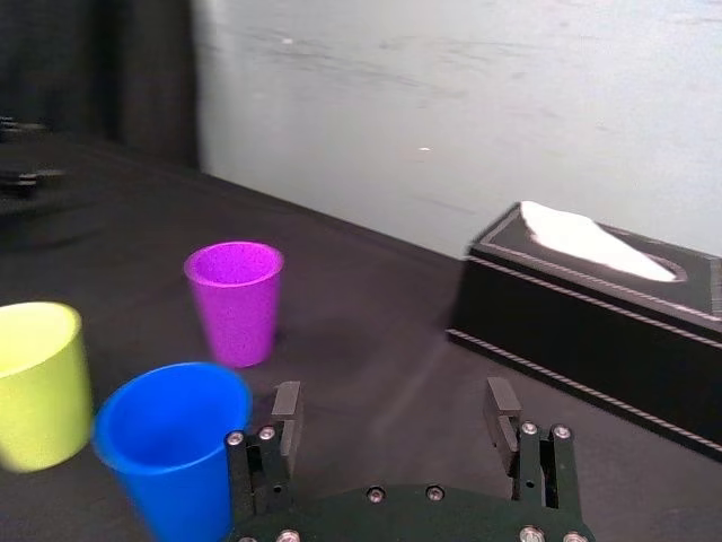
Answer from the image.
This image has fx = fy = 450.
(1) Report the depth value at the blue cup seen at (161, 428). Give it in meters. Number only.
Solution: 0.228
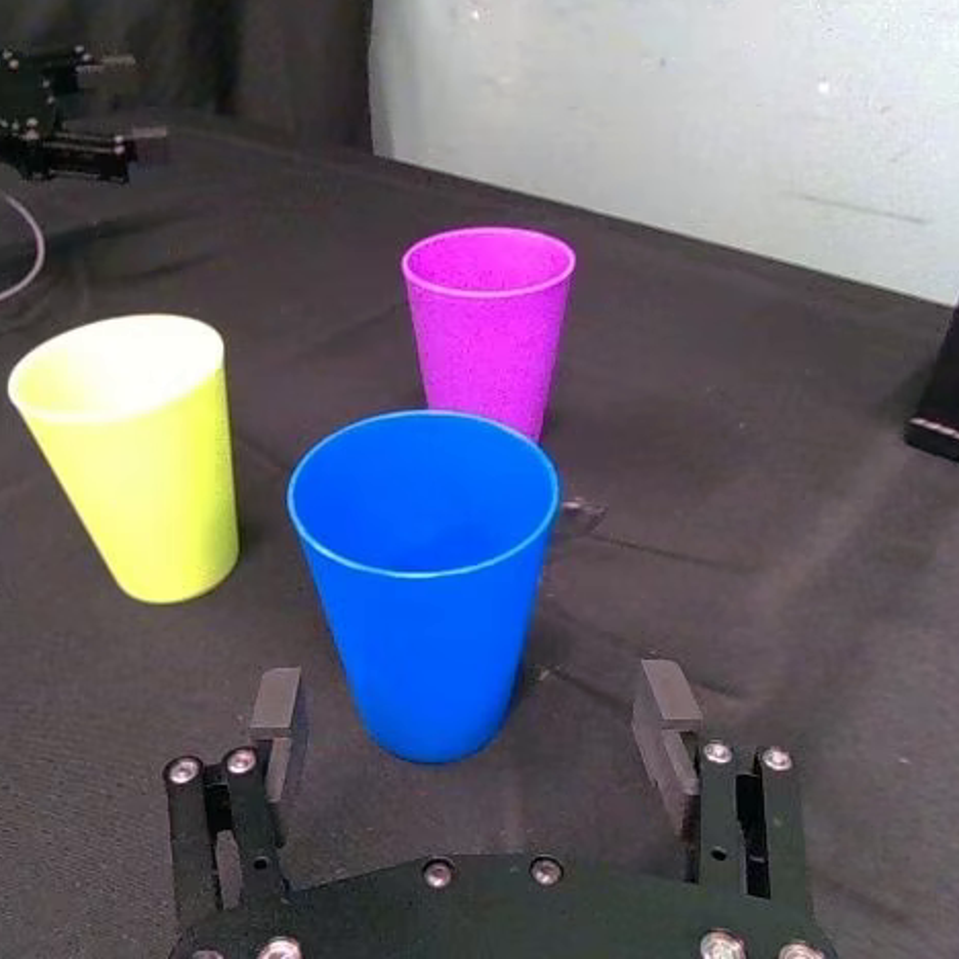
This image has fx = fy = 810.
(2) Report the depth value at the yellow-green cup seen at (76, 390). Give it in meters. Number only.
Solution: 0.260
